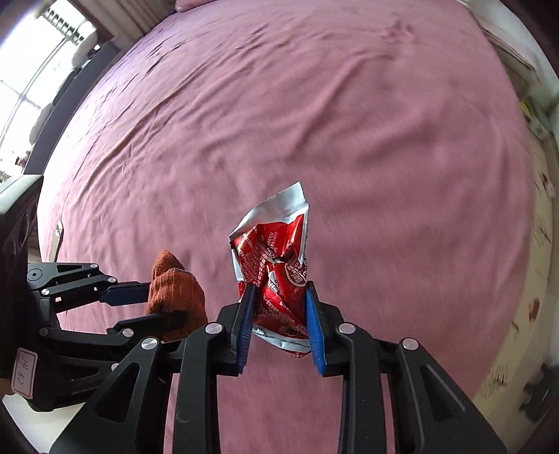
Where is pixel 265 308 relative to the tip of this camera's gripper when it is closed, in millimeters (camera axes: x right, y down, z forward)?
(-8, 4, -16)

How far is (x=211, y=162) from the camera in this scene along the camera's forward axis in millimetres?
254

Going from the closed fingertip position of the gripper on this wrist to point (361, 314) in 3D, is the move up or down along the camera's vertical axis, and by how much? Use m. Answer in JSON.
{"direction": "down", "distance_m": 0.036}

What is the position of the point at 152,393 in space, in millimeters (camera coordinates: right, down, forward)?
(-39, 49, 44)

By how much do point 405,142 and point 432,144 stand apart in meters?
0.04

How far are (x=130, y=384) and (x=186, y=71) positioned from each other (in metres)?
0.54

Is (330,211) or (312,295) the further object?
(330,211)

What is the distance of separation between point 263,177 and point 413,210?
6.33 inches

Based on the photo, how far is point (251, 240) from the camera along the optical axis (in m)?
0.12

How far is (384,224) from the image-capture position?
185mm

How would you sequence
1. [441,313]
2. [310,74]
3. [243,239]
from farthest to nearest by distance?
1. [310,74]
2. [441,313]
3. [243,239]

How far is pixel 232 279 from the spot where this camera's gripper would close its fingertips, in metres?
0.10

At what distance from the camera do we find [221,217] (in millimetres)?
232

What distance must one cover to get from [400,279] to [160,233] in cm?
28.3

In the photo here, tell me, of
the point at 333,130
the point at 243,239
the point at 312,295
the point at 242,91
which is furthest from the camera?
the point at 242,91

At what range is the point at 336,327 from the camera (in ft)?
0.26

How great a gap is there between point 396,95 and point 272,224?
252mm

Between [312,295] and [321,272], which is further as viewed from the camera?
[321,272]

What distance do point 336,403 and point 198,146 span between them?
0.35 m

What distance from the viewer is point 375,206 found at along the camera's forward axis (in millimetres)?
191

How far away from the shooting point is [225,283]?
0.21m

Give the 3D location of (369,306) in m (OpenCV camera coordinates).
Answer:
(0.082, 0.065, 0.174)

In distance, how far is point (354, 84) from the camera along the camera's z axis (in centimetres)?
22.3

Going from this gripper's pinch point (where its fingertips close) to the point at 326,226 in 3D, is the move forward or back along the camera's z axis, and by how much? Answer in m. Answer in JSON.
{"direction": "forward", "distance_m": 0.070}

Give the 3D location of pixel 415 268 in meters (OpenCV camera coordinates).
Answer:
(0.128, 0.031, 0.170)

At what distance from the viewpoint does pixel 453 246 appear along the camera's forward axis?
0.532 feet

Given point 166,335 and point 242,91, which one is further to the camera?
point 242,91
